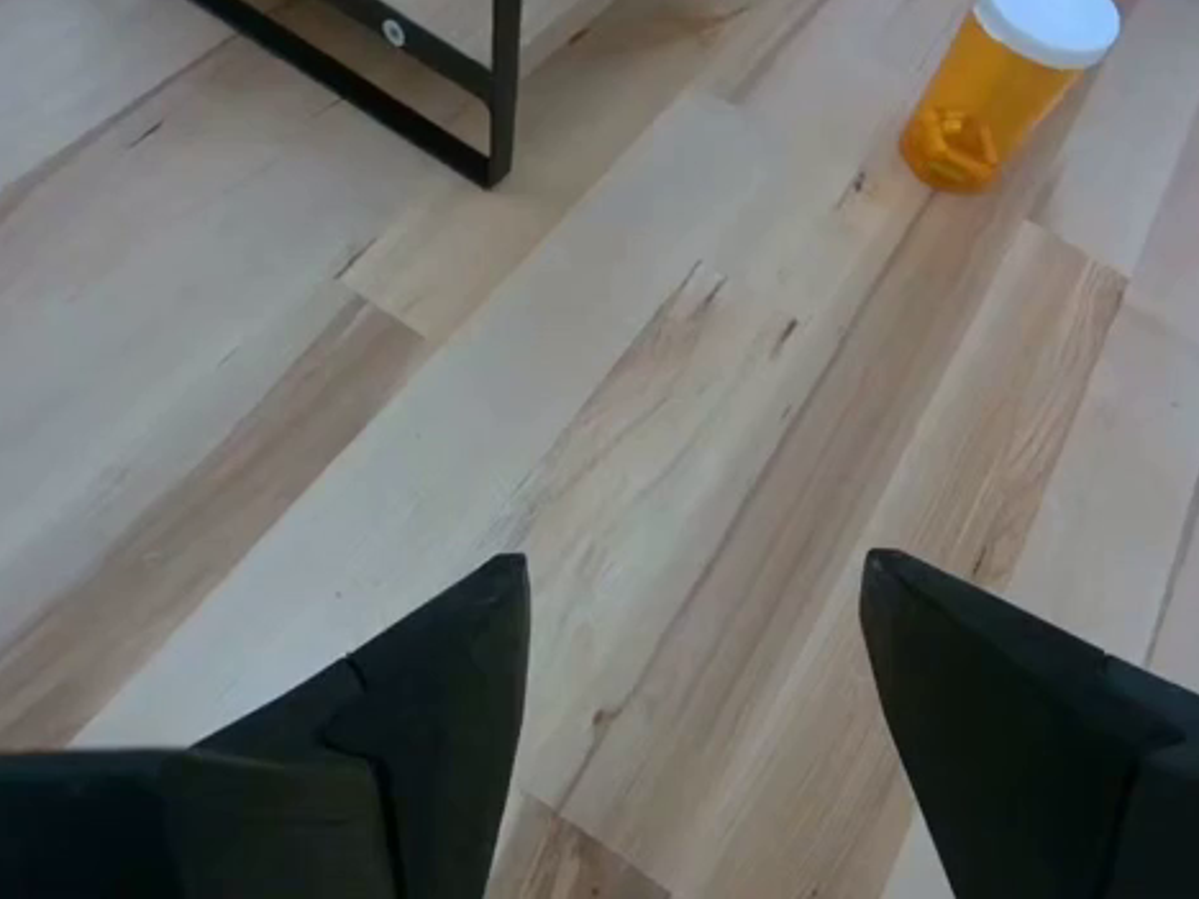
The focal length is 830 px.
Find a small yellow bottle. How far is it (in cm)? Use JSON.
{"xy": [1036, 37], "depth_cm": 24.8}
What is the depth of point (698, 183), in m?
0.29
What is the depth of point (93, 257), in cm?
23.5
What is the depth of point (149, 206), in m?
0.24
